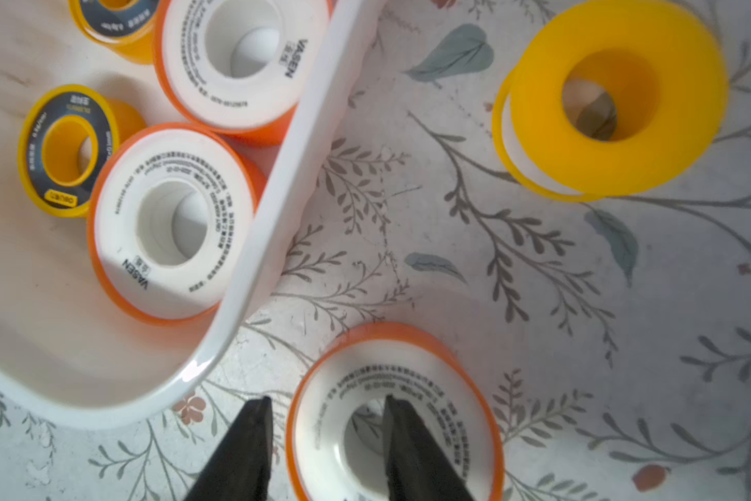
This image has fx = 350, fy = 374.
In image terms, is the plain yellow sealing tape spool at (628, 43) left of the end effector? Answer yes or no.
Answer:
No.
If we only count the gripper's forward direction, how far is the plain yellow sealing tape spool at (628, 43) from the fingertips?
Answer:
6 centimetres more.
